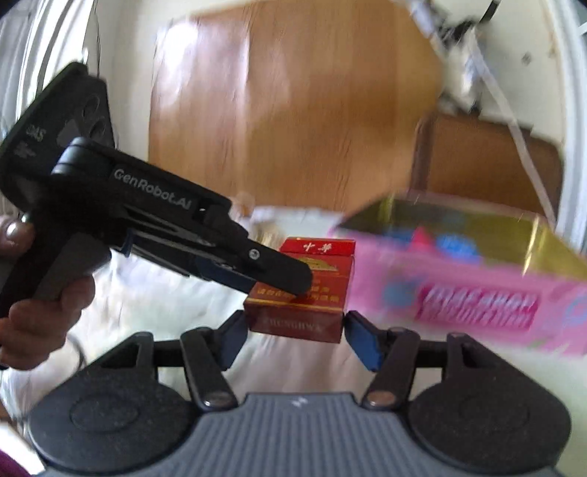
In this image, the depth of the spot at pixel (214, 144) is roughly 647mm.
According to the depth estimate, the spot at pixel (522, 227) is 368mm from the camera.
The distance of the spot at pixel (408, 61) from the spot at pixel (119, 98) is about 890mm.
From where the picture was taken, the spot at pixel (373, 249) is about 225mm away.
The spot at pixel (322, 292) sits 131mm from the camera.
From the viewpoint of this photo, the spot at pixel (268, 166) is 620mm away.
